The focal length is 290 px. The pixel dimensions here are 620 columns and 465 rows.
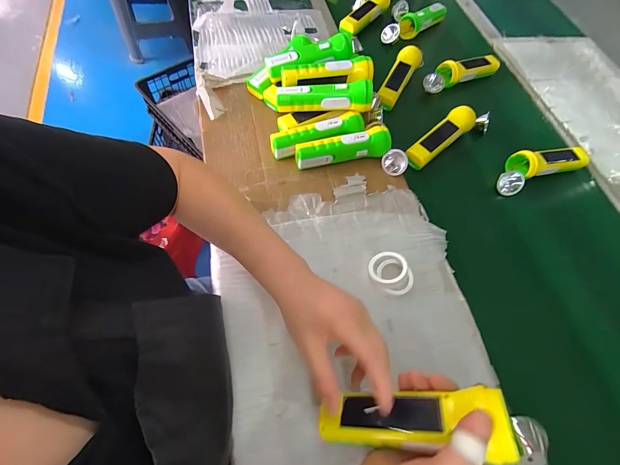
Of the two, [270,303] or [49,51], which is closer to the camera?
[270,303]

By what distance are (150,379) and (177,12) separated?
1449 mm

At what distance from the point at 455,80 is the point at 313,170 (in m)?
0.344

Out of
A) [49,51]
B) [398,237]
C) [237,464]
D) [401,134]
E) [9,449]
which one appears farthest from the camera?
[49,51]

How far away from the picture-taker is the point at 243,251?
0.319 m

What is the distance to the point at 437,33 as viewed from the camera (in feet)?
2.226

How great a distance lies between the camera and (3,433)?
13.4 centimetres

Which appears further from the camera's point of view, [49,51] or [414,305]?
[49,51]

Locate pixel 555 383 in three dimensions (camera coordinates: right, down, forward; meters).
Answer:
(0.409, 0.252, 0.480)

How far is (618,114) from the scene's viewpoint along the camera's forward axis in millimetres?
557

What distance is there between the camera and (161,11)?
4.544 feet

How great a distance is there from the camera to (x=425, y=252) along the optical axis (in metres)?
0.436

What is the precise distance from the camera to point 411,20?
624 mm

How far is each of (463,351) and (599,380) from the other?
0.928ft

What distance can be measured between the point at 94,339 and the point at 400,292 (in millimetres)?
340

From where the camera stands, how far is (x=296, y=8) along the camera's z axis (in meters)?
0.653

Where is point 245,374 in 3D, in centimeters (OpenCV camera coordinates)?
(-7.7, 17.1, 34.6)

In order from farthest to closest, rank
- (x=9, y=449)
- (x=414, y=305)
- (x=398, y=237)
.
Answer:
(x=398, y=237) → (x=414, y=305) → (x=9, y=449)

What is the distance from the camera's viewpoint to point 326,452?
0.324 metres

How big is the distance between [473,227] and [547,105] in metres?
0.298

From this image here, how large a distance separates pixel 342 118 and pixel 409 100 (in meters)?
0.243

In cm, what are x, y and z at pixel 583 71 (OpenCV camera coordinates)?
(57.9, -34.1, 60.8)

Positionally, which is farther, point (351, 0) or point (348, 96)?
point (351, 0)
